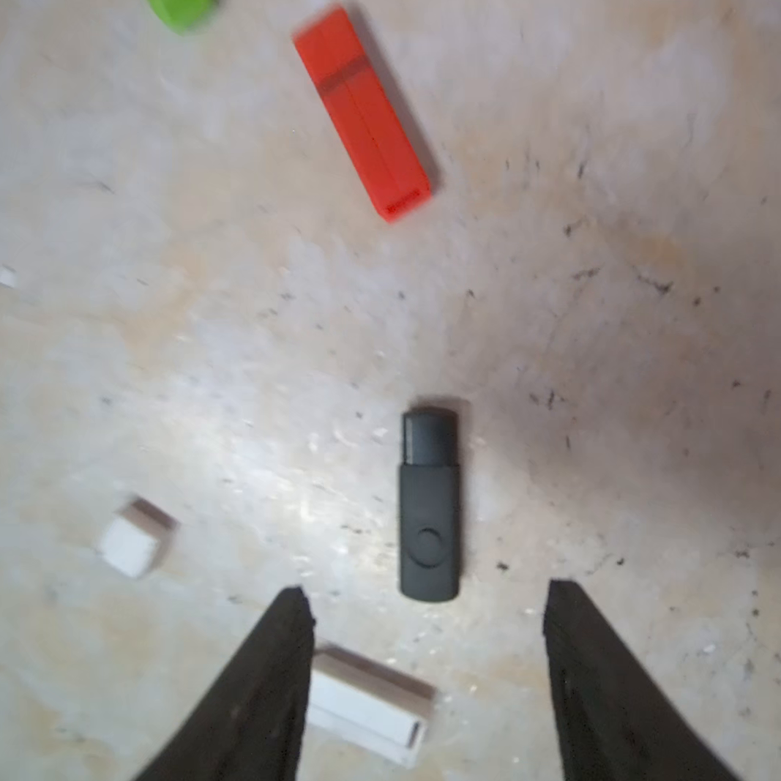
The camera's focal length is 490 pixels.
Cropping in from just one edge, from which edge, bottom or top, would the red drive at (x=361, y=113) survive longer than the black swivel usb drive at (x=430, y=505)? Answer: bottom
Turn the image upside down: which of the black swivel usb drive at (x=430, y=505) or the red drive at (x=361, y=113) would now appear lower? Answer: the red drive
